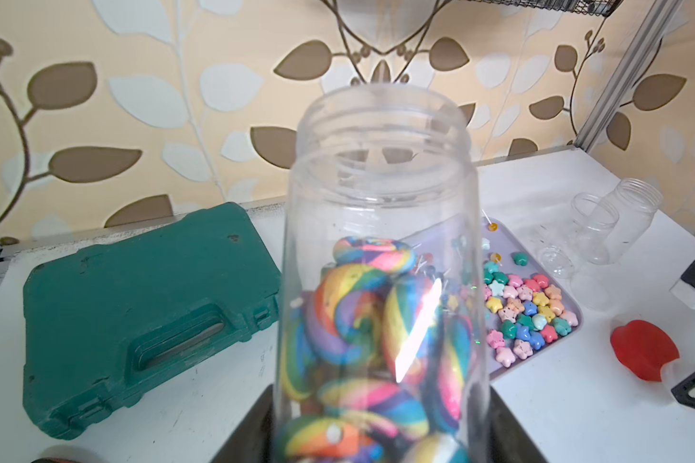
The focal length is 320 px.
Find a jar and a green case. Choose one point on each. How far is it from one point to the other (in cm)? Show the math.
Jar: at (635, 199), depth ≈ 47.5 cm
Green case: at (137, 306), depth ≈ 35.2 cm
Offset in the image plane ≈ 65.5 cm
Depth offset = 47.5 - 35.2 = 12.3 cm
Straight-line distance = √(offset in the image plane² + depth offset²) = √(65.5² + 12.3²) = 66.6 cm
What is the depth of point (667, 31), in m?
0.664
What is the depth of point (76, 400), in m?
0.292
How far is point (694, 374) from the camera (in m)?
0.343
